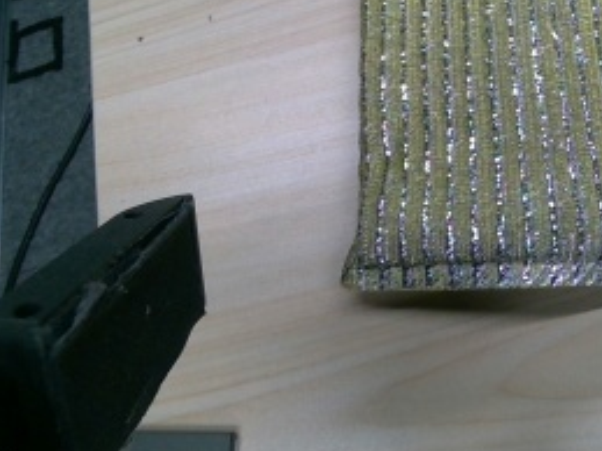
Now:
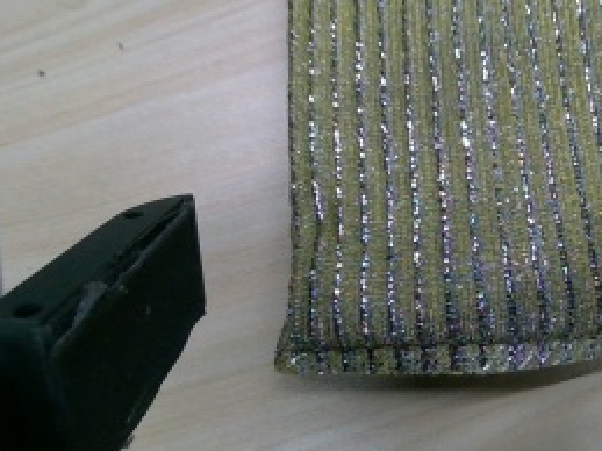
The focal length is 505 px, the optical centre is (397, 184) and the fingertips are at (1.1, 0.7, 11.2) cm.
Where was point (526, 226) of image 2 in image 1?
[567, 162]
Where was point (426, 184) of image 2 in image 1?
[481, 126]
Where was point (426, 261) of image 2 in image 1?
[480, 188]
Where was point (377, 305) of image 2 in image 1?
[437, 225]
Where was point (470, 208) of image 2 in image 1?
[519, 145]
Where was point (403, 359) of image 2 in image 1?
[456, 275]
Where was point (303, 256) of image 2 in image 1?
[372, 186]
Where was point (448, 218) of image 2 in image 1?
[500, 153]
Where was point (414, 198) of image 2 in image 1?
[471, 138]
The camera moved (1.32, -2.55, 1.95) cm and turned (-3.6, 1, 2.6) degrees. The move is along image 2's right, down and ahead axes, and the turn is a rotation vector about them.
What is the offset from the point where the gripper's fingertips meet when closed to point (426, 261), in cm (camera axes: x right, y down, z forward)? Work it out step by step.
In image 1: (480, 188)
Lens distortion: small
With the camera's turn undone = (480, 188) rotated by (3.6, -1, -2.6) degrees = (470, 153)
Disparity in y = 153 - 261 = -108 px
Pixels from centre = 153 - 184 = -31 px
Depth = (focal length * move down - pixels from centre * move ahead) / disparity = (505 * (-2.55) - (-31) * 1.95) / (-108) = (-1287.75 - (-60.45)) / (-108) = -1227.3 / (-108) = 11.4 cm
Right of the camera = (x - centre x) * depth / focal length = (426 - 397) * 11.4 / 505 = 0.7 cm
Down from the camera = (y - centre y) * depth / focal length = (261 - 184) * 11.4 / 505 = 1.7 cm
Offset = (right, down, depth) - fingertips = (0.7, 1.7, 11.4) - (1.1, 0.7, 11.2) = (-0.4, 1.0, 0.2) cm
Between the fingers? maybe
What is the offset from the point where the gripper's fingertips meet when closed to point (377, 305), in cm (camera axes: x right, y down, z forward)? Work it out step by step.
In image 1: (437, 225)
Lens distortion: small
With the camera's turn undone = (437, 225) rotated by (3.6, -1, -2.6) degrees = (429, 192)
Disparity in y = 192 - 305 = -113 px
Pixels from centre = 192 - 184 = 8 px
Depth = (focal length * move down - pixels from centre * move ahead) / disparity = (505 * (-2.55) - 8 * 1.95) / (-113) = (-1287.75 - 15.6) / (-113) = -1303.35 / (-113) = 11.5 cm
Right of the camera = (x - centre x) * depth / focal length = (377 - 397) * 11.5 / 505 = -0.5 cm
Down from the camera = (y - centre y) * depth / focal length = (305 - 184) * 11.5 / 505 = 2.8 cm
Offset = (right, down, depth) - fingertips = (-0.5, 2.8, 11.5) - (1.1, 0.7, 11.2) = (-1.6, 2.1, 0.3) cm
Between the fingers? no
